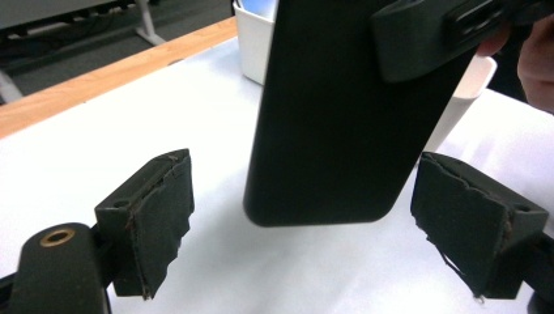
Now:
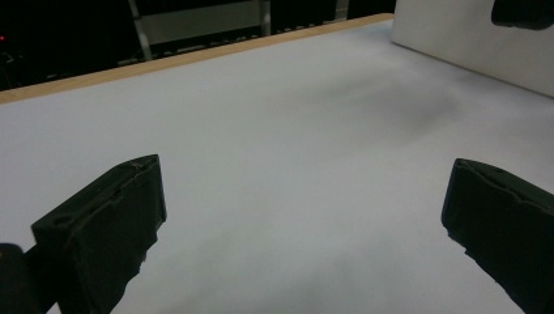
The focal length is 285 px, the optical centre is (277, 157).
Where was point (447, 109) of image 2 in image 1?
hidden
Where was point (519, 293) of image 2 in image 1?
on the gripper
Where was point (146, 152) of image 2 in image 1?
out of view
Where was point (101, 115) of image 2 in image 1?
out of view
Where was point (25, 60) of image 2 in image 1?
out of view
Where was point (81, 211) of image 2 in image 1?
on the gripper
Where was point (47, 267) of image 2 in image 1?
on the gripper
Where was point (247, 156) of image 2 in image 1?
out of view
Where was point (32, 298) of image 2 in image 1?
on the gripper
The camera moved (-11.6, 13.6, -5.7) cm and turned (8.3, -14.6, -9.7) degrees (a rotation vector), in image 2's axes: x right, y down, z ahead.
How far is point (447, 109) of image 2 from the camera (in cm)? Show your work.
Same point in image 1: hidden, so can't triangulate
Estimated depth ≈ 30.6 cm
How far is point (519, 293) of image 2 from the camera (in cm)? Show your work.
Same point in image 1: it moves with the camera, so can't triangulate
Estimated depth ≈ 6.9 cm
